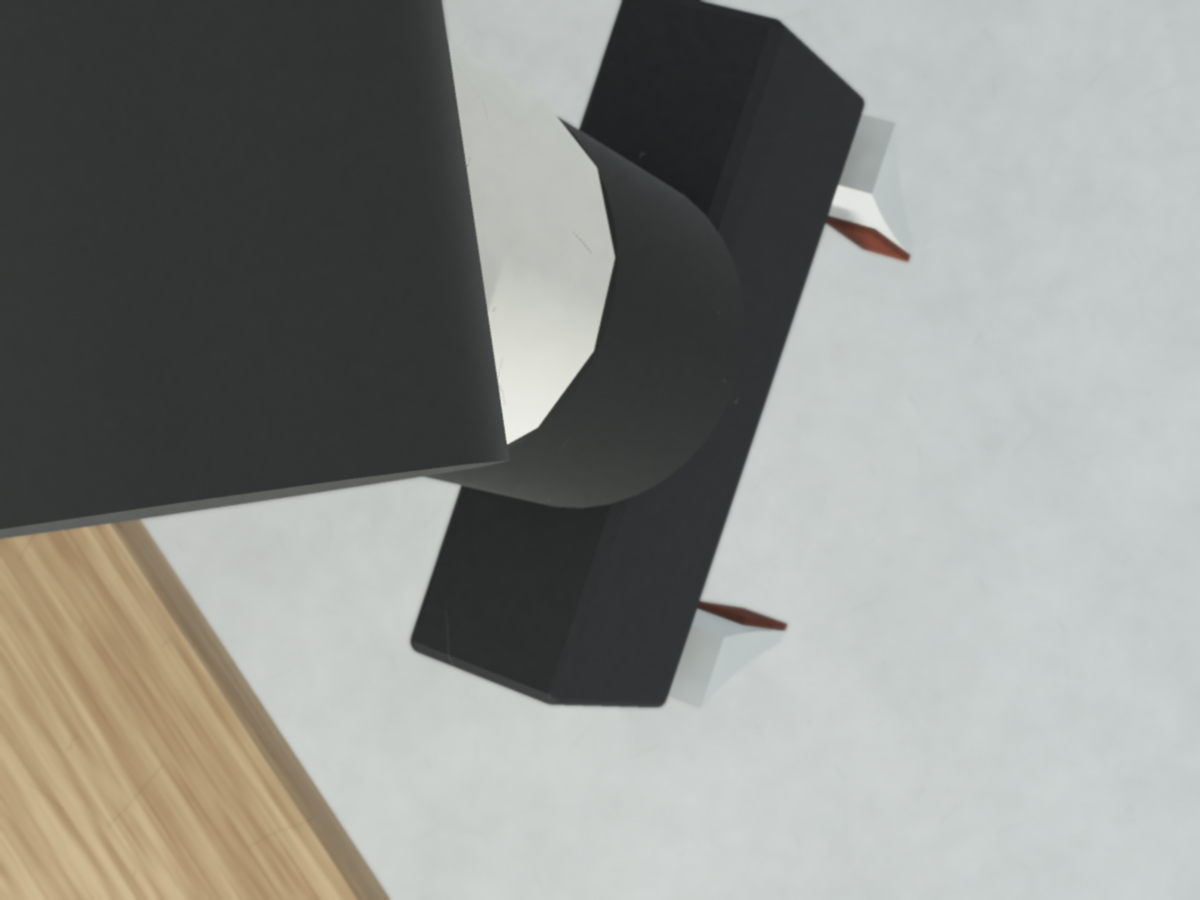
[request] Estimate the distance between the camera and the surface at [642, 768]. Measure in inches. A rough figure will do.
[reply] ~55 inches
[request] From where the camera is, is the surface at [849, 230] the more distant one compared to the surface at [17, 402]? Reply YES or NO.
[reply] YES
[request] Is the surface at [873, 246] further away from the camera than the surface at [348, 631]? Reply YES or NO.
[reply] NO
[request] Which one is closer to the lens, the surface at [494, 382] or the surface at [1146, 704], in this image?
[reply] The surface at [494, 382]
[request] distance between the surface at [642, 768] and the surface at [1146, 704]? Measure in inches. A rough figure will do.
[reply] ~12 inches
